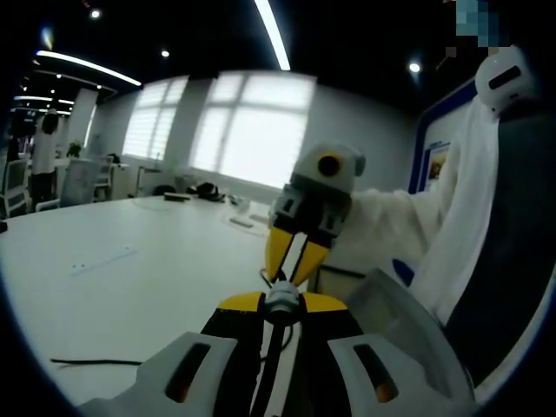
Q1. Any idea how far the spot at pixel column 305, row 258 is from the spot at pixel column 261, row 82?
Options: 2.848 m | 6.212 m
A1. 2.848 m

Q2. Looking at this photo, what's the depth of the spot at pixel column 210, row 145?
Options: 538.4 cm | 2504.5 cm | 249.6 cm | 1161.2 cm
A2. 249.6 cm

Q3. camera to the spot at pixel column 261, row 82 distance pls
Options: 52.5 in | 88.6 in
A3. 88.6 in

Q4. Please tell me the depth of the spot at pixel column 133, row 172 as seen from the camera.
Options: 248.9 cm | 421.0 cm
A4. 248.9 cm

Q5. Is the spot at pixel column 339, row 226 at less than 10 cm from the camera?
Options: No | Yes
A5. No

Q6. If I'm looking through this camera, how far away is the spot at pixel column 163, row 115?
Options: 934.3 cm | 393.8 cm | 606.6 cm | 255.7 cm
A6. 255.7 cm

